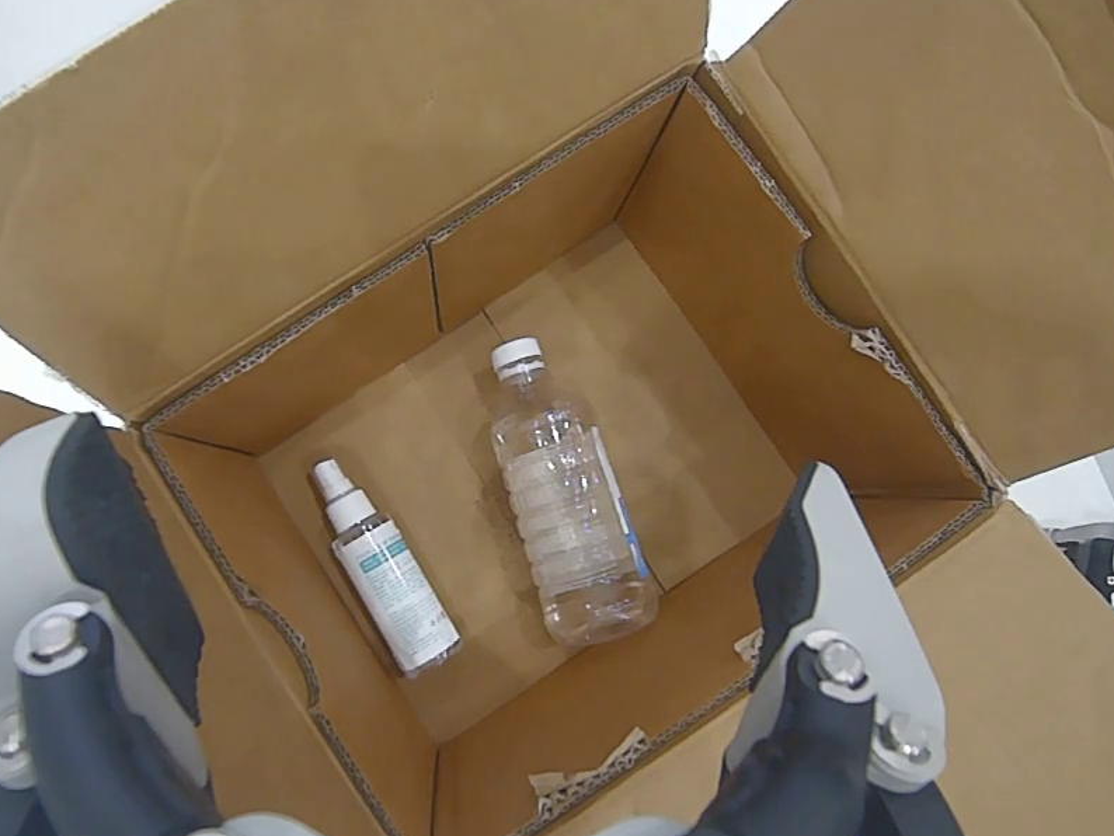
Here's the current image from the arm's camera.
From the camera's view, is it untrue that the bottle at 568,515 is not to the right of the spray at 383,567?
Yes.
If the picture were reflected across its vertical centre line, is the spray at 383,567 then to the left or right of the bottle at 568,515?
Right.
